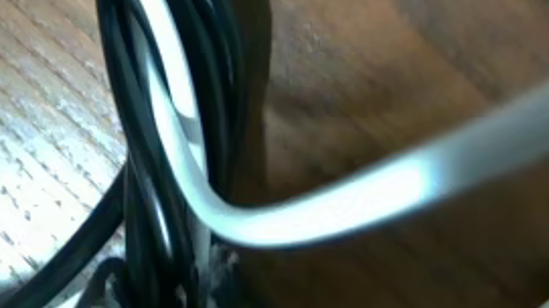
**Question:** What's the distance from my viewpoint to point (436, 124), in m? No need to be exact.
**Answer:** roughly 0.10m

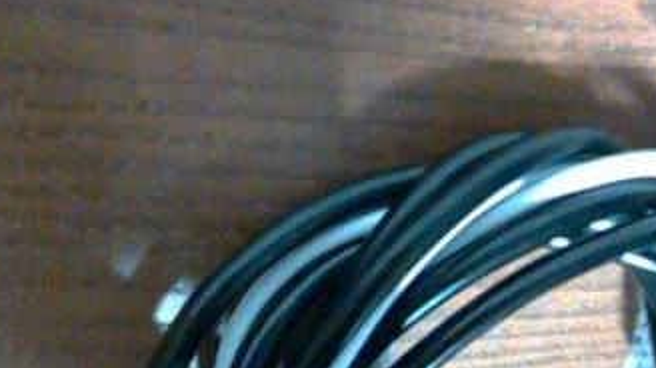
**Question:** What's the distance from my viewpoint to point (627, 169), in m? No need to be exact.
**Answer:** roughly 0.09m

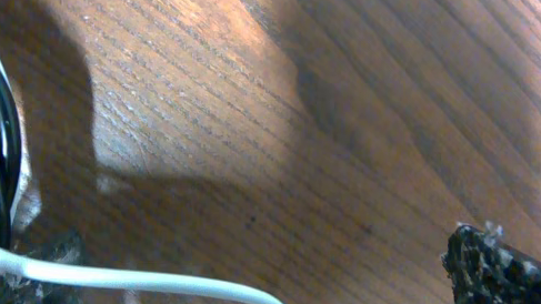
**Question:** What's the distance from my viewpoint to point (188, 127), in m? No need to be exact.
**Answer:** roughly 0.11m

